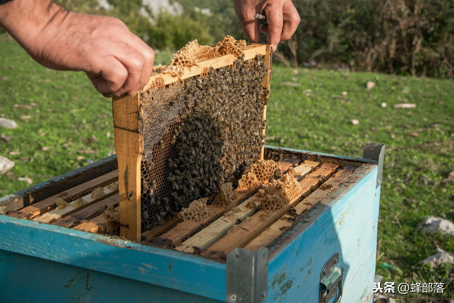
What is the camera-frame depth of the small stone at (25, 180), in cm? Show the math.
Opposite edges: (18, 177), (32, 182)
True size parallel to the image plane ~ 16.4 cm
Apparent size = sqrt((32 - 18)**2 + (182 - 177)**2) = 15 px
Focal length ~ 420 px
Depth = focal length * true size / apparent size = 420 * 16.4 / 15 = 459.2 cm
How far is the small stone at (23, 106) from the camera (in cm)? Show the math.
Opposite edges: (13, 105), (32, 107)
True size parallel to the image plane ~ 31.1 cm
Apparent size = sqrt((32 - 13)**2 + (107 - 105)**2) = 19 px
Depth = focal length * true size / apparent size = 420 * 31.1 / 19 = 687.5 cm
